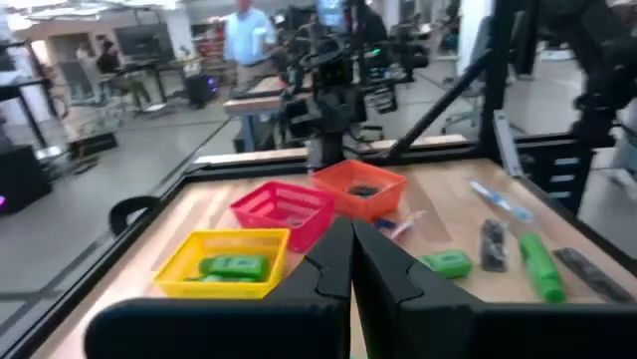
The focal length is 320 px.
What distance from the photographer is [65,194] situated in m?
2.966

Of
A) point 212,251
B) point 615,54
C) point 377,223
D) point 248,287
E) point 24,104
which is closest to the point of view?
point 248,287

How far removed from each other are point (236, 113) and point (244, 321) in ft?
6.181

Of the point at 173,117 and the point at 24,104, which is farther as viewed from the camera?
the point at 173,117

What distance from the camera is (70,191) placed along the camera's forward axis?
3.002 meters

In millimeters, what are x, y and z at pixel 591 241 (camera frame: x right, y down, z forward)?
(392, 86, 461)

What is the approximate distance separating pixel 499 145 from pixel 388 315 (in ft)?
2.473

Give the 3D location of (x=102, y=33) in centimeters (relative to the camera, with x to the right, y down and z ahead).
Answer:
(-274.6, -186.9, 400.7)

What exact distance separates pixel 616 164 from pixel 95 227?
3844mm

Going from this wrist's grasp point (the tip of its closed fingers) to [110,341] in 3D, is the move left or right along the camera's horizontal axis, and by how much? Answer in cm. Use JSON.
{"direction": "left", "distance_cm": 3.3}

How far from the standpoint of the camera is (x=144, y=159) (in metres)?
3.641

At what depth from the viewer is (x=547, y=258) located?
15.34 inches

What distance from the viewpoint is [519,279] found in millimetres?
410

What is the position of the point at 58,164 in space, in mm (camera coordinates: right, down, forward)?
(-2845, -200, 3459)

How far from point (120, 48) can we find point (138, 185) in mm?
2304

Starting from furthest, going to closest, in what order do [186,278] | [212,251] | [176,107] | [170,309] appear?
[176,107] > [212,251] > [186,278] > [170,309]

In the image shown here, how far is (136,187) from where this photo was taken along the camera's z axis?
9.631ft

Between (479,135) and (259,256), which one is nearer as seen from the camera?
(259,256)

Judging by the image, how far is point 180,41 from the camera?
4.353 meters

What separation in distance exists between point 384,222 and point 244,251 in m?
0.235

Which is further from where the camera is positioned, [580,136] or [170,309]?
[580,136]

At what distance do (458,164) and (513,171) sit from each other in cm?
11.7

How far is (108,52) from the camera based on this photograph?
4.079 meters

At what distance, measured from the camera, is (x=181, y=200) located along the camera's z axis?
722 millimetres

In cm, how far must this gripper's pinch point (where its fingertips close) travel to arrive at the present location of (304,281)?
4.8

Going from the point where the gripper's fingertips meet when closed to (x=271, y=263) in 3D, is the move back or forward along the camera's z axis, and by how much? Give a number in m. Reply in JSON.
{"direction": "forward", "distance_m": 0.360}

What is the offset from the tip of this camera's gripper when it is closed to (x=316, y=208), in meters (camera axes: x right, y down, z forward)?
(-0.018, 0.027, 0.462)
